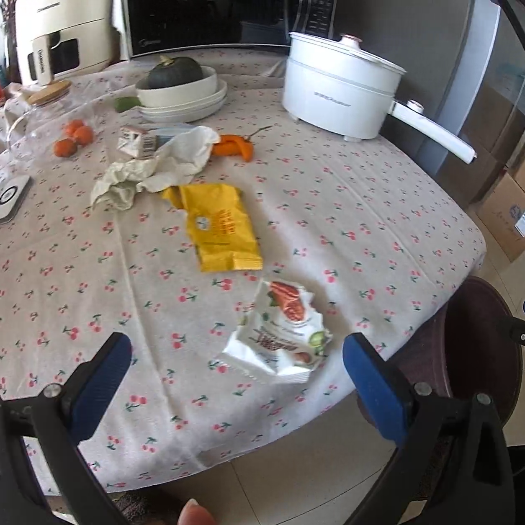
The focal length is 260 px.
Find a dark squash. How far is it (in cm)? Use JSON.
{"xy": [174, 73], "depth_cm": 33.4}
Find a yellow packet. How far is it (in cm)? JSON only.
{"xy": [222, 226], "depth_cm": 26.2}
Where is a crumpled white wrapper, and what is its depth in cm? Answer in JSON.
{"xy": [281, 335], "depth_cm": 20.3}
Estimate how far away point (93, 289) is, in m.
0.221
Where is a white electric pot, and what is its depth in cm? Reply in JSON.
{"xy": [340, 96], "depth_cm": 33.5}
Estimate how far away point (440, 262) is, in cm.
25.0
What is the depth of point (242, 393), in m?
0.174
